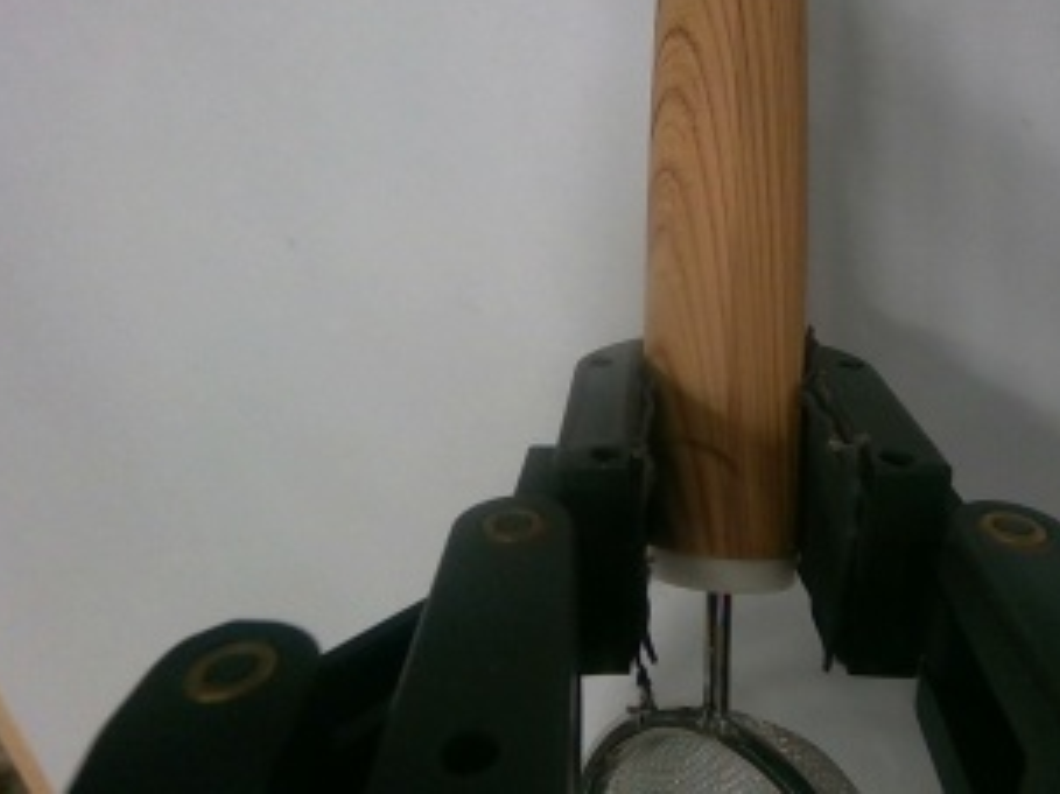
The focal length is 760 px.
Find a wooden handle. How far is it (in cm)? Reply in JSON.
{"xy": [729, 141], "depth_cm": 9.5}
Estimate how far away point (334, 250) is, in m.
0.162
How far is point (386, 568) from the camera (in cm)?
15.2
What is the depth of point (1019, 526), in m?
0.073
